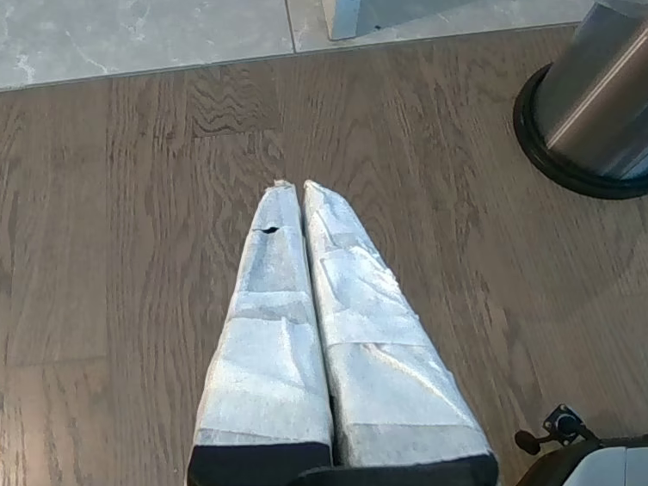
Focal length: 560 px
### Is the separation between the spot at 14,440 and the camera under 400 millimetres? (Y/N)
N

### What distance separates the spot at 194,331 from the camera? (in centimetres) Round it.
69 centimetres

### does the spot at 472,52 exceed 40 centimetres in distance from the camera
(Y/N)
Y

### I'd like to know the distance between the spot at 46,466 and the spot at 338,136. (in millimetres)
575 millimetres

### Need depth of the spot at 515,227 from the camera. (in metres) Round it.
0.79 metres

